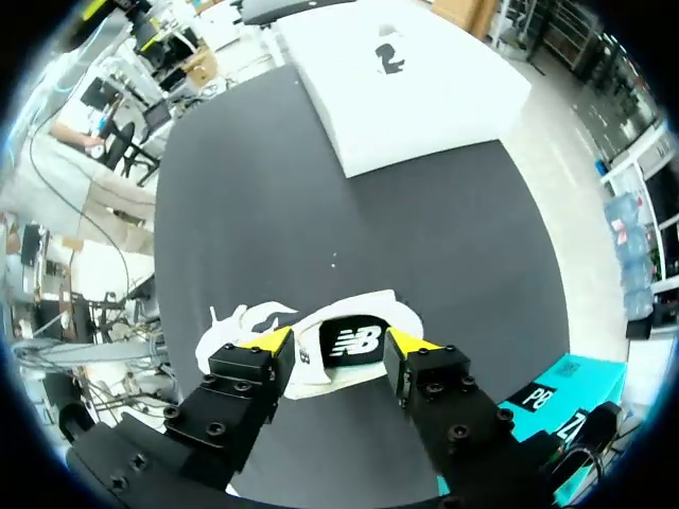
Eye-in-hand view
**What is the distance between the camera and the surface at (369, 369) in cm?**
18.9 cm

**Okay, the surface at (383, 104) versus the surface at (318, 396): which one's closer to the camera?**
The surface at (383, 104)

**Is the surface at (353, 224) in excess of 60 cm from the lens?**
Nope

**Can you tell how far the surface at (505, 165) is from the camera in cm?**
29.2 cm

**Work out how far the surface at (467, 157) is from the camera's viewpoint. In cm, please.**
30.2 cm

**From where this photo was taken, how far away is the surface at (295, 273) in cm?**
29.5 cm

